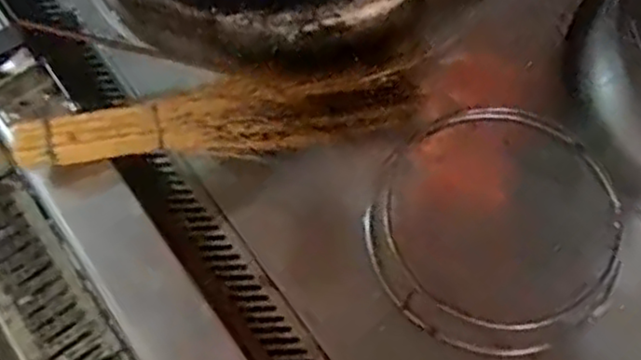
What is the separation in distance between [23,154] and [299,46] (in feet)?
0.909

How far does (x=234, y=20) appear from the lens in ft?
2.277

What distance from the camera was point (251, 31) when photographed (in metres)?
0.690

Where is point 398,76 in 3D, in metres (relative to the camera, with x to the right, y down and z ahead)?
(0.079, -0.105, 0.694)

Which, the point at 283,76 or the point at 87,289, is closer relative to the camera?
the point at 283,76

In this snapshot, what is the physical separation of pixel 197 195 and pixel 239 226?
0.171 ft

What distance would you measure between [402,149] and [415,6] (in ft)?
0.464

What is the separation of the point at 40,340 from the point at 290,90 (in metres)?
0.884

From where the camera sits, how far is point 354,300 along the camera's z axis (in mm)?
667

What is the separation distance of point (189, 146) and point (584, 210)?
0.386 meters

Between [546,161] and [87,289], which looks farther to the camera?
[87,289]

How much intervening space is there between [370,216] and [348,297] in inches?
3.22

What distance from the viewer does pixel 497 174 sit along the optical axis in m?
0.687

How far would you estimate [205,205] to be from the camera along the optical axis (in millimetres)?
688

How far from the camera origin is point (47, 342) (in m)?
1.305

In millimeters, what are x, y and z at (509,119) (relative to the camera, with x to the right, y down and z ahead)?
(189, -60, 685)

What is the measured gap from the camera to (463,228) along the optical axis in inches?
27.13

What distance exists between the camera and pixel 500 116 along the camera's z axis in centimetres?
68.7

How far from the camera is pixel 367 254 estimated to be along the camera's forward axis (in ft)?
2.214

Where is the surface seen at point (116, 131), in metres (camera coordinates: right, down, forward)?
(-0.188, -0.045, 0.644)
